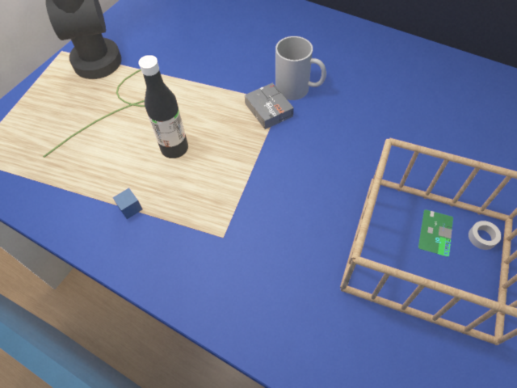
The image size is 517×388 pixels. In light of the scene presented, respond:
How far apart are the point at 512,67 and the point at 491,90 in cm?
10.1

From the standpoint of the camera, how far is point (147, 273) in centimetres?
76.7

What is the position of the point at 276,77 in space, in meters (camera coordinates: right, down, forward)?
(0.041, -0.260, 0.956)

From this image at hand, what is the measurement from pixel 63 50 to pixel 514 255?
1.103m

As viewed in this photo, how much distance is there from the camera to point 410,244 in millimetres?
784

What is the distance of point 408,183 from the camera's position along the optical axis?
2.799 feet

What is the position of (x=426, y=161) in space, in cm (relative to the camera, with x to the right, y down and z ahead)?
(34.6, -6.7, 88.1)

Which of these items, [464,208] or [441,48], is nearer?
[464,208]

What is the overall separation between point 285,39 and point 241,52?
7.12 inches

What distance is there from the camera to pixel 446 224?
0.803m

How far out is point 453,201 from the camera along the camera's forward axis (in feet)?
2.659

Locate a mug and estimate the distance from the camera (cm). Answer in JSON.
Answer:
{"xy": [296, 70], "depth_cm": 90.7}

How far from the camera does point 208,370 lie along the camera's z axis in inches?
60.69

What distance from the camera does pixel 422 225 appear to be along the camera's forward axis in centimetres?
80.3

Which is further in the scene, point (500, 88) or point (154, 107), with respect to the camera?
point (500, 88)

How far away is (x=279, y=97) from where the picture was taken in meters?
0.944

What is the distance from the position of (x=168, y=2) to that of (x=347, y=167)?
0.713 metres

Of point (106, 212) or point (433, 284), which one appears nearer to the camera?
point (433, 284)

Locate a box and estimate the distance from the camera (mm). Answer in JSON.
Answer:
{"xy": [269, 106], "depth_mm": 931}
